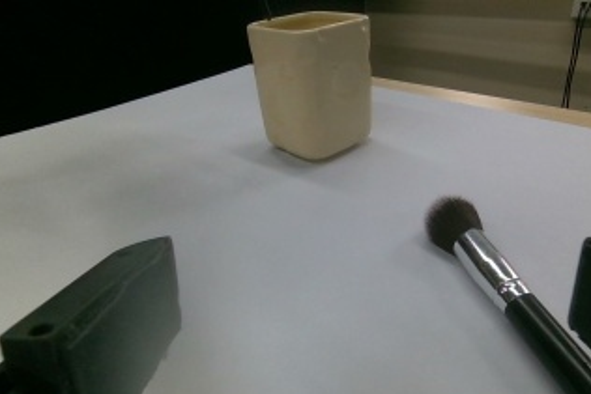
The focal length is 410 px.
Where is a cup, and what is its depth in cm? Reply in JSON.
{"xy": [311, 45], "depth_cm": 29.7}
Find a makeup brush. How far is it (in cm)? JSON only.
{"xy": [453, 223], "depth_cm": 23.2}
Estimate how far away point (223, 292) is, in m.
0.23
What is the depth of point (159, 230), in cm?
28.7
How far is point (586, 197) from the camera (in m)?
0.28
